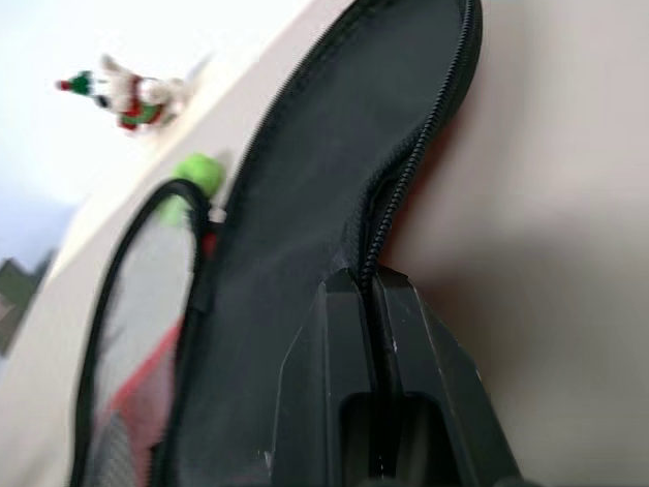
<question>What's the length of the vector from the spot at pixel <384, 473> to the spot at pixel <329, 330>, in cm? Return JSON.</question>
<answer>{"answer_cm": 2.6}</answer>
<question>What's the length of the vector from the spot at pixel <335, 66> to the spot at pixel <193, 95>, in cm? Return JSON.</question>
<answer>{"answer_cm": 43.2}</answer>
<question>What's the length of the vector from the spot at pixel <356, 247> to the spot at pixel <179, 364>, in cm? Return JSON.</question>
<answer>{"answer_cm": 13.9}</answer>
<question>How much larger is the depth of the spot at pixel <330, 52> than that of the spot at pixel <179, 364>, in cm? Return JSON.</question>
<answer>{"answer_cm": 4.8}</answer>
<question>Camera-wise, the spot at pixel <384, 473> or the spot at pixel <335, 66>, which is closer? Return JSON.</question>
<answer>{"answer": "spot at pixel <384, 473>"}</answer>
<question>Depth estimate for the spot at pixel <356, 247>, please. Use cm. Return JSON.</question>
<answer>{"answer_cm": 9.2}</answer>
